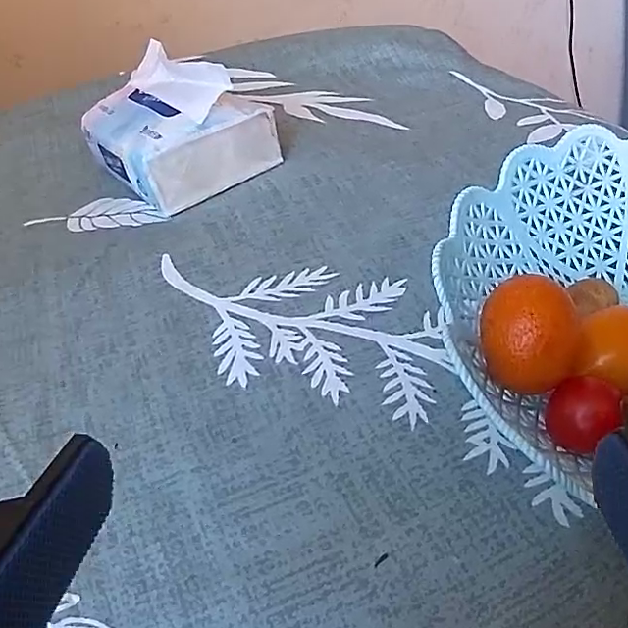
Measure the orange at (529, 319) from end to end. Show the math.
True size ≈ 3.8 cm
Opposite edges: (529, 274), (529, 393)
Apparent size = 393 - 274 = 119 px
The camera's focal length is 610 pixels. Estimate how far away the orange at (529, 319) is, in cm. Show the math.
Depth = focal length · true size / apparent size = 610 · 3.8 / 119 = 19.5 cm
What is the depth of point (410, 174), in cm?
36.5
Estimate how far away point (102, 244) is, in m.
0.331
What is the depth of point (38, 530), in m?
0.077
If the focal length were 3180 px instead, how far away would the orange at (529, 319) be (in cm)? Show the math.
Depth = focal length · true size / apparent size = 3180 · 3.8 / 119 = 101.5 cm
